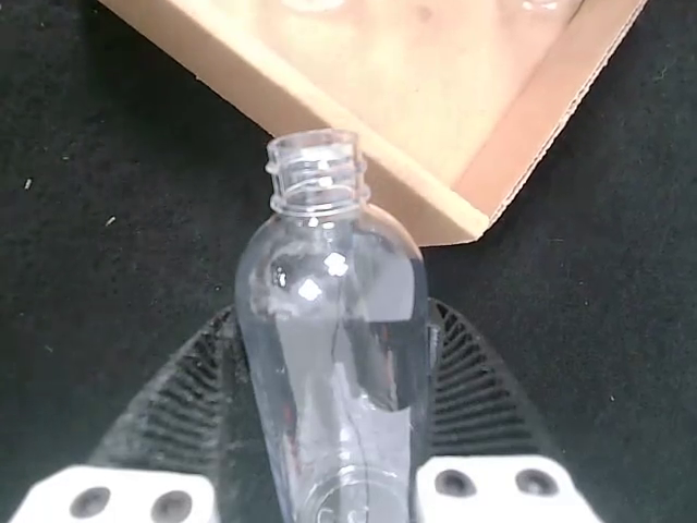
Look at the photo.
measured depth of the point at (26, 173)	170mm
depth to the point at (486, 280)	196mm
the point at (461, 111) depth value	197mm
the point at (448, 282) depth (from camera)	193mm
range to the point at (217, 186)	180mm
